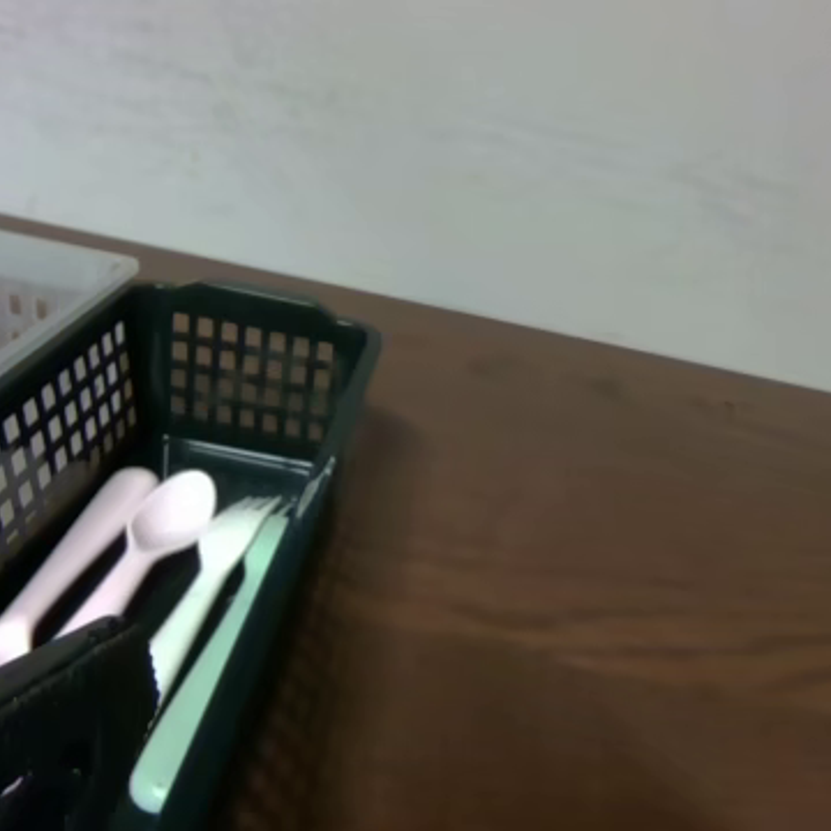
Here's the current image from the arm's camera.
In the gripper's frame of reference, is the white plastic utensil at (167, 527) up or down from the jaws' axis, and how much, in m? 0.102 m down.
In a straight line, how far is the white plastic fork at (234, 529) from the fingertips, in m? Roughly 0.249 m.
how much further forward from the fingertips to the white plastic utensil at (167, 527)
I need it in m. Roughly 0.192 m.
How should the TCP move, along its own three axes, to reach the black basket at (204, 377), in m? 0.148 m left; 0.068 m down; 0.274 m forward.
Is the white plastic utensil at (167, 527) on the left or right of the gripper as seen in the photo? Left.
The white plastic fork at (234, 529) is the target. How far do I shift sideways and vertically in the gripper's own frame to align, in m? 0.112 m left; 0.106 m down.
